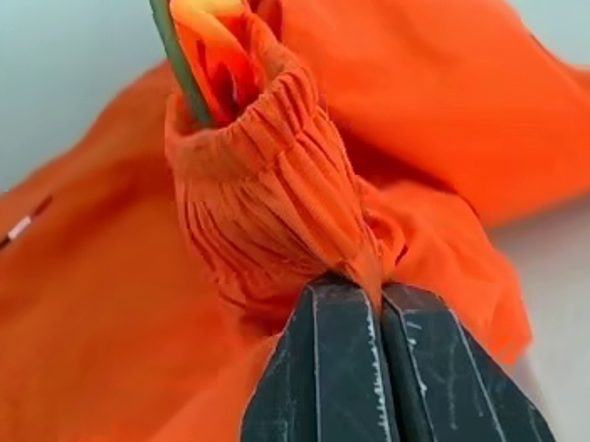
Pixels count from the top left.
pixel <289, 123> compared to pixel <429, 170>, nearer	pixel <289, 123>
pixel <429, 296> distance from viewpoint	0.080 metres
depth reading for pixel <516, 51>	0.232 metres
